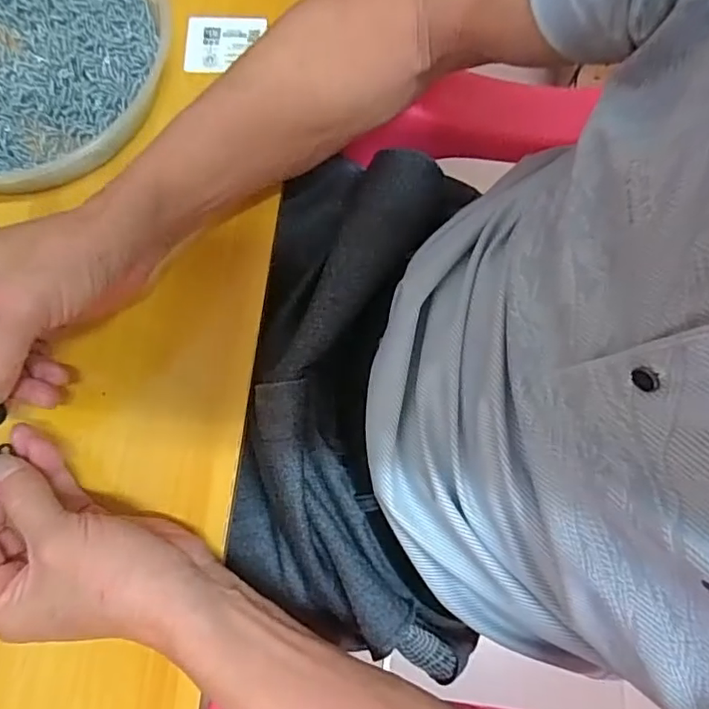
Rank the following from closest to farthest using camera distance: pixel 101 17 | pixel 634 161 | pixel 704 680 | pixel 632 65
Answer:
pixel 704 680 < pixel 634 161 < pixel 632 65 < pixel 101 17

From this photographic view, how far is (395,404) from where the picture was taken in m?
0.319

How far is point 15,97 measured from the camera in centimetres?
37.4

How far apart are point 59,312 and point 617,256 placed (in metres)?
0.255

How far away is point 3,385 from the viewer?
0.263 meters

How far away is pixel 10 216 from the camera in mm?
368

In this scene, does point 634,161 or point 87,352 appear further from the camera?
point 87,352

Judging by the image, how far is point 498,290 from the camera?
0.954 ft

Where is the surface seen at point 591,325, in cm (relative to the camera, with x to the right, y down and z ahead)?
(9.9, -1.2, 24.5)

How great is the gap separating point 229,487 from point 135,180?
182 mm

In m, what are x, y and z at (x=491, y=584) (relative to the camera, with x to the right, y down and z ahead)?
(0.072, 0.123, 0.297)

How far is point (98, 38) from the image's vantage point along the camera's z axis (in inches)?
15.29

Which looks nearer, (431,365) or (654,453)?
(654,453)

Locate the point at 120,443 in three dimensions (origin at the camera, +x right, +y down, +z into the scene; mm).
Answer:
(-146, 56, 331)

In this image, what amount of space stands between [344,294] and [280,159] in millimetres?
89

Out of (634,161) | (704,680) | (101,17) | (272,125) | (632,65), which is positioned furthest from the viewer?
(101,17)

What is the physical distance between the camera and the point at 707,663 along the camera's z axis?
0.654 feet

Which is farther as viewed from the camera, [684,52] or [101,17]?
[101,17]

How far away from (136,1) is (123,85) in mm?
69

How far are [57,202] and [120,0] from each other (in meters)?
0.160

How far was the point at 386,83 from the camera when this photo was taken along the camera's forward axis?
34.4 centimetres

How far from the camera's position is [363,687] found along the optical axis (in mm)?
269

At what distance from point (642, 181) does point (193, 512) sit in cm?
27.8
